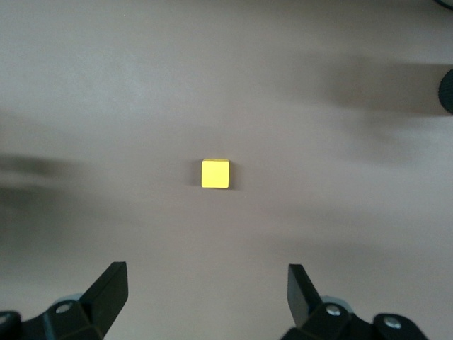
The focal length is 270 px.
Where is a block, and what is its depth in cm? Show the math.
Position in the image: (216, 173)
Endpoints: (201, 173), (230, 173)
Apparent size = 230 - 201 = 29 px
Real size ~ 5.2 cm
Depth = focal length * real size / apparent size = 270 * 5.2 / 29 = 48.4 cm
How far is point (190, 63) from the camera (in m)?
0.517
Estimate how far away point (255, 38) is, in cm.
50.7
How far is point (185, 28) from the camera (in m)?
0.509
